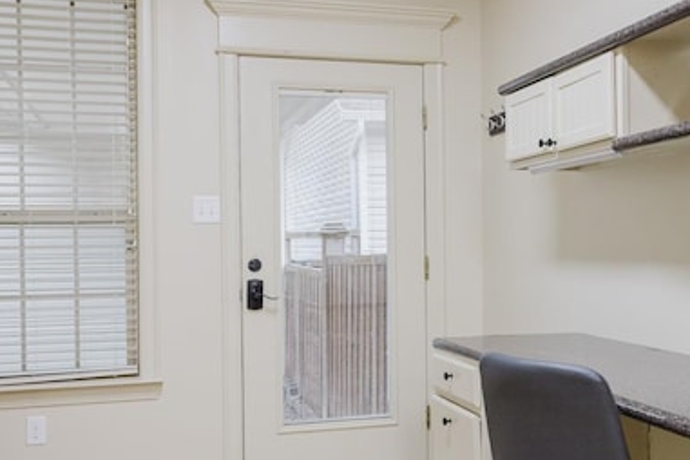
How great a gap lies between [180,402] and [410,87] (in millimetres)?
1838

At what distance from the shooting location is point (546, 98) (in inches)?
96.2

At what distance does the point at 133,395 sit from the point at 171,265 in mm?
598

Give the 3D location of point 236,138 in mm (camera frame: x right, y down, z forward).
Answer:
(-493, -415, 3388)

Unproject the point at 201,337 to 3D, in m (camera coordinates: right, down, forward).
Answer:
(-0.65, 0.49, 3.34)

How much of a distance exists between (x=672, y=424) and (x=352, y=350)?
218 cm

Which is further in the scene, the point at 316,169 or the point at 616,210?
the point at 316,169

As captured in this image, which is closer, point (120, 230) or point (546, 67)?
point (546, 67)

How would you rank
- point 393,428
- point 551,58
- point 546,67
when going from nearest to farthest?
point 546,67 < point 551,58 < point 393,428

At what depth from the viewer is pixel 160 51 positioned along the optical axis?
3.32 metres

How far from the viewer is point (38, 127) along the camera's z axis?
3.18 metres

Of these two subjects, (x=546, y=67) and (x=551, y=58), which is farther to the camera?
(x=551, y=58)

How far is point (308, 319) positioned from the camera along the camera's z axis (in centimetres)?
346

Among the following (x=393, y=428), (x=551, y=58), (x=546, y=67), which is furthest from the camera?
(x=393, y=428)

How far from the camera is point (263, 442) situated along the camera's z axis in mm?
3391

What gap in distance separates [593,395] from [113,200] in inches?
94.3

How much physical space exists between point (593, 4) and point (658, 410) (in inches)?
68.2

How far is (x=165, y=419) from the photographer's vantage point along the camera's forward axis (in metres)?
3.29

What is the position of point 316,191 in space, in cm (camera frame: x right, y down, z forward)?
(-13, -18, 348)

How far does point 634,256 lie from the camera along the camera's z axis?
2.43 m

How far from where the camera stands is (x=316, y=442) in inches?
136

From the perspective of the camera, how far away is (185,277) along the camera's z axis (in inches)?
131

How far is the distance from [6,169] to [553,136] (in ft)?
7.34
